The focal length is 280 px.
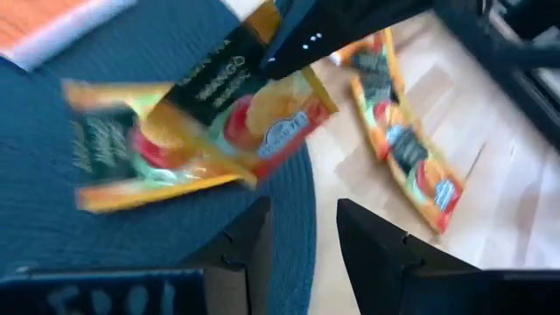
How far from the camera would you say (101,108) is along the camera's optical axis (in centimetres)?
14.3

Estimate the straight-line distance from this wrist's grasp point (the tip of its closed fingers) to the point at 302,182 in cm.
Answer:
6.9

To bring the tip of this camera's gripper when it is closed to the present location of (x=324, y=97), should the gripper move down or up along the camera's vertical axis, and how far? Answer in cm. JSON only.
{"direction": "up", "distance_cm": 4.7}

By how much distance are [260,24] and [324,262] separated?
130 mm

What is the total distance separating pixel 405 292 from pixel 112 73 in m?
0.169

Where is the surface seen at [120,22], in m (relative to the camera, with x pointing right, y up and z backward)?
(-0.096, 0.082, -0.166)

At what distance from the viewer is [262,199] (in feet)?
0.339

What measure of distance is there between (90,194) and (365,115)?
19.0 cm

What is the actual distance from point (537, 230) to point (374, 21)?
302mm

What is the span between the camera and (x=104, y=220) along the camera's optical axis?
0.126 metres

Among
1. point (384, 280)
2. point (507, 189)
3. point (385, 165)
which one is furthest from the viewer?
point (507, 189)

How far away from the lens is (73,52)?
14.8cm

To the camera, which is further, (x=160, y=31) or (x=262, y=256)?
(x=160, y=31)

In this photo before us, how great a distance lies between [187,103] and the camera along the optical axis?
0.112 m

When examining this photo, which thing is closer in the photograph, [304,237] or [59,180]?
[59,180]

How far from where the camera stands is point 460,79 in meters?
0.332

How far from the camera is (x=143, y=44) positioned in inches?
6.59

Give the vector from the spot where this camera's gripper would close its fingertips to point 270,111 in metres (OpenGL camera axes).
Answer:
(-0.015, 0.040, -0.013)

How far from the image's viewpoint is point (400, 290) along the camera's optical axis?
2.47 inches

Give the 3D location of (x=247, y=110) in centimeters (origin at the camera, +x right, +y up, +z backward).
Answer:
(-1.5, 2.1, -11.9)

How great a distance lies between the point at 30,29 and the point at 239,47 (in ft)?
0.395

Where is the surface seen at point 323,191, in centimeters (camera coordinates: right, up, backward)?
(2.7, -2.0, -18.6)

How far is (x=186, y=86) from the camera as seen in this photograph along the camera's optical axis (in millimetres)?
109

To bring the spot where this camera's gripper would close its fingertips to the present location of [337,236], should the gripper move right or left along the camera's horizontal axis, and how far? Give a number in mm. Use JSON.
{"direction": "right", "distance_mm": 24}

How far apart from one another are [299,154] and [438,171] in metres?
0.135

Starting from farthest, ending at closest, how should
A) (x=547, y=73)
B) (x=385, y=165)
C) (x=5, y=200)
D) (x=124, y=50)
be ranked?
(x=547, y=73) → (x=385, y=165) → (x=124, y=50) → (x=5, y=200)

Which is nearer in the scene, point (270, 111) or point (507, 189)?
point (270, 111)
